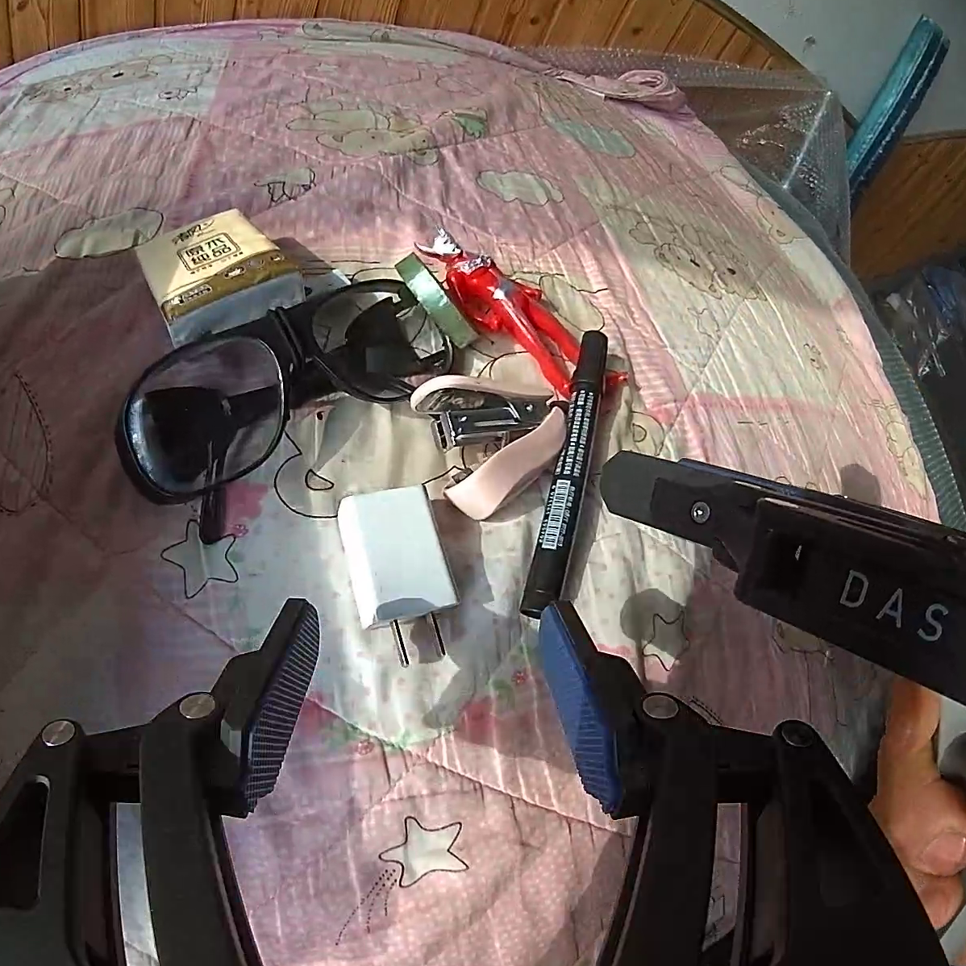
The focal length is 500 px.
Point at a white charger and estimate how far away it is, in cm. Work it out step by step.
Location: (398, 573)
Endpoints: (351, 587), (446, 563)
Size in the image = √((446 - 351)² + (587 - 563)²) = 98 px
Physical size ≈ 3.2 cm
Distance from the camera = focal length × physical size / size in the image = 500 × 3.2 / 98 = 16.3 cm
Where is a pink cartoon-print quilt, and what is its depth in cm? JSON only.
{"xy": [430, 835], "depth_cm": 13.5}
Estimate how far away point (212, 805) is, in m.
0.057
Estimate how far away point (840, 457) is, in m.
0.286
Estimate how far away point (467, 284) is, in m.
0.220
